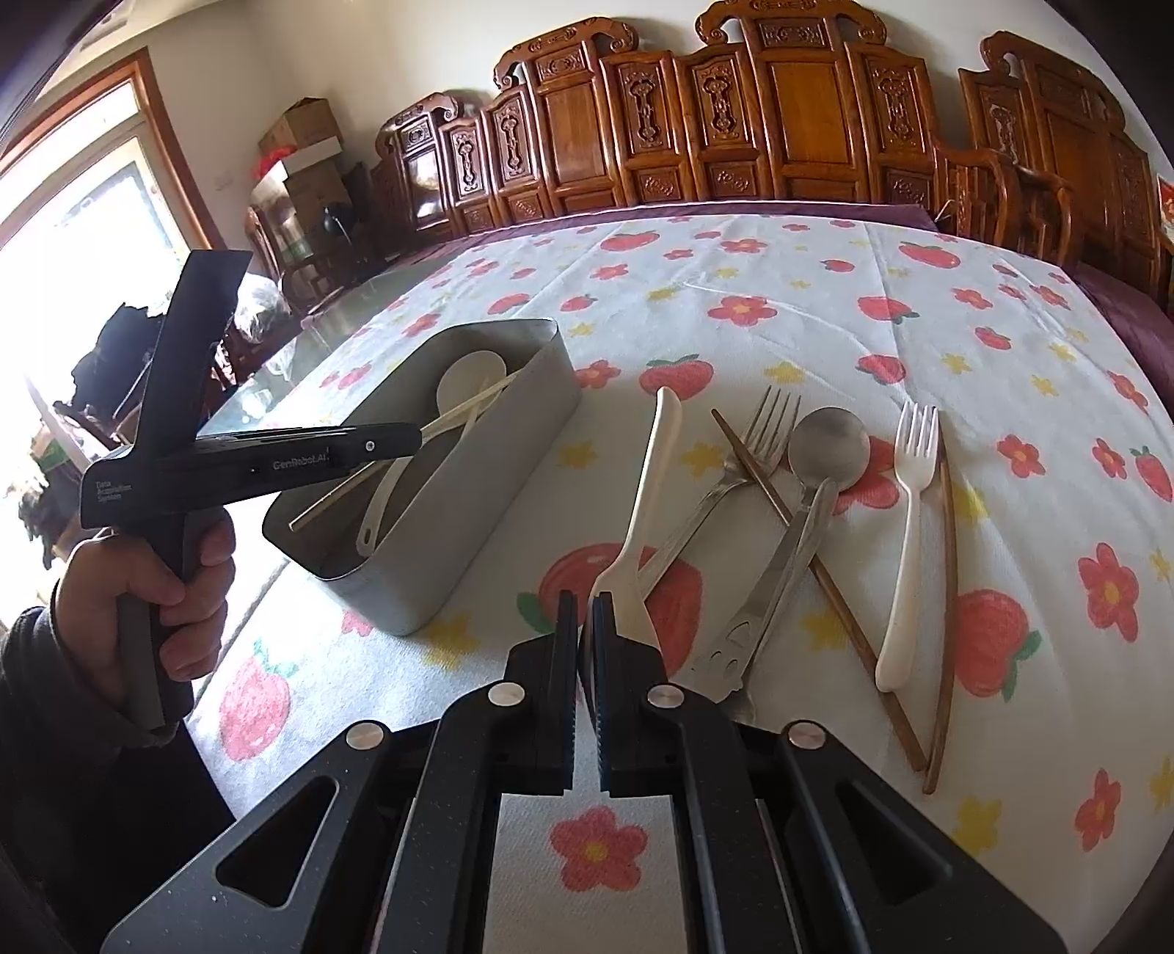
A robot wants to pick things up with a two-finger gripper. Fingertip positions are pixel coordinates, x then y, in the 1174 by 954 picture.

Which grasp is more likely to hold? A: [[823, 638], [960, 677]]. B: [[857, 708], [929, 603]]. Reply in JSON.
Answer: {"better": "A", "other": "slips"}

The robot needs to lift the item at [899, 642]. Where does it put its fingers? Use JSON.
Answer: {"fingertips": [[839, 626], [952, 680]]}

